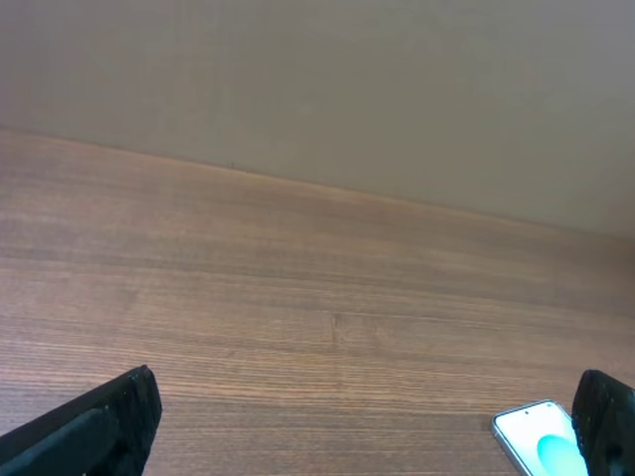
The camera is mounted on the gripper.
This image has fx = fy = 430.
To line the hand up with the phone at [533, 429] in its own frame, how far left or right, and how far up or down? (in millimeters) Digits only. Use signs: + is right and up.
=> (122, -200)
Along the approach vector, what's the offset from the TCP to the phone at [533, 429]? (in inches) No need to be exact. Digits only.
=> 6
